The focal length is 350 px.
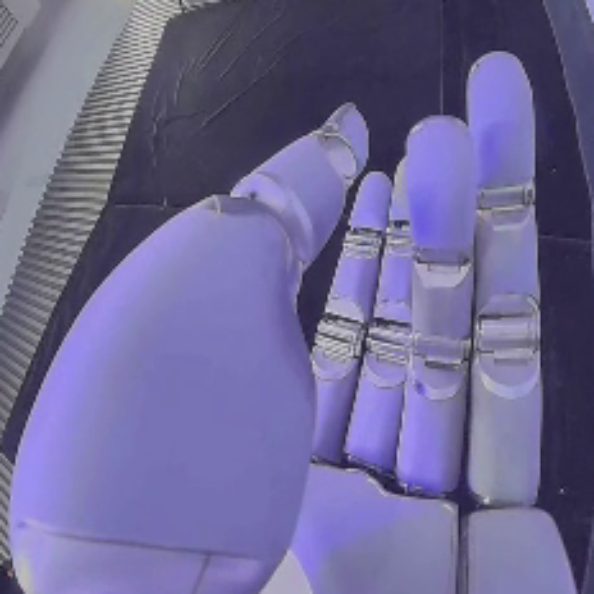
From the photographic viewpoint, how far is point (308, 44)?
36.74 inches

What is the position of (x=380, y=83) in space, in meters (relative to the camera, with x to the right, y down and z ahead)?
(0.220, -0.438, 0.816)

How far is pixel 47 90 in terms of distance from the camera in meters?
1.42

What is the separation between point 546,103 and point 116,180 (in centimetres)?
128.5

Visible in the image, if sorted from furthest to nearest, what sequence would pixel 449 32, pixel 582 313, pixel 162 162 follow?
pixel 162 162 → pixel 449 32 → pixel 582 313

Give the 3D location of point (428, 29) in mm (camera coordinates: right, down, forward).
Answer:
(377, -587, 816)

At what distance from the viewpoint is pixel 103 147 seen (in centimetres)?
118.2

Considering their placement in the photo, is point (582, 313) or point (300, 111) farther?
point (300, 111)

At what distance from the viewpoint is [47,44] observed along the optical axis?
5.045 feet

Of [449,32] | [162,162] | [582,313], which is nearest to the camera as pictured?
[582,313]

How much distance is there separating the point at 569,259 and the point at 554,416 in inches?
10.21

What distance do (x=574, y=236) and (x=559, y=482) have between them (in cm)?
39.7

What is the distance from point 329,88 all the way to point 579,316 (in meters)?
0.74

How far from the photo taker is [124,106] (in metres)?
1.22

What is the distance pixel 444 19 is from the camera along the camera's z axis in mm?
811

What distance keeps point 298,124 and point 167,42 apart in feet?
2.52

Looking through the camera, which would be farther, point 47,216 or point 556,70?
point 47,216

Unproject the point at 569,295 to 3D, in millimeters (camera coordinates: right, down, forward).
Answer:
(550, 8, 583)

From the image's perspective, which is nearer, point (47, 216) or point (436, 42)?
point (436, 42)

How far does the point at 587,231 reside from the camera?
59.1 centimetres

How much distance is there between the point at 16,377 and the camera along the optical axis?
0.99 m

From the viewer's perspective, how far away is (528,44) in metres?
0.71

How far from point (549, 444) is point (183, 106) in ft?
3.99
